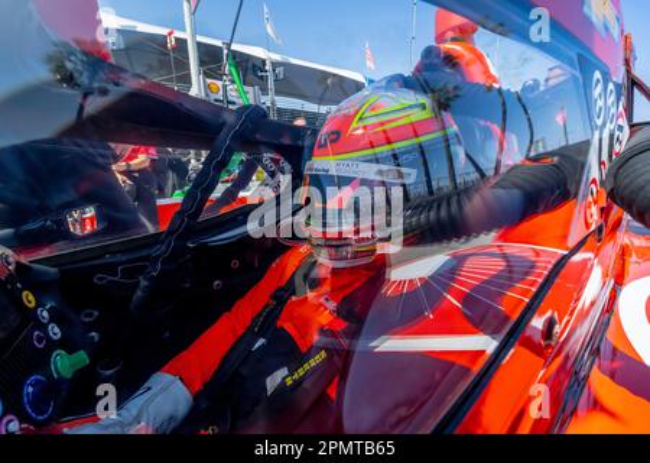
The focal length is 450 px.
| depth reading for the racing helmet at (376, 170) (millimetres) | 709 |
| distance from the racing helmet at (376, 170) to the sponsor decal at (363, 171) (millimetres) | 22 |
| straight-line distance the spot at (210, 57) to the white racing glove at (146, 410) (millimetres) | 647 |
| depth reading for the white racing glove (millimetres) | 721 |
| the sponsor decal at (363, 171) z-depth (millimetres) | 719 |
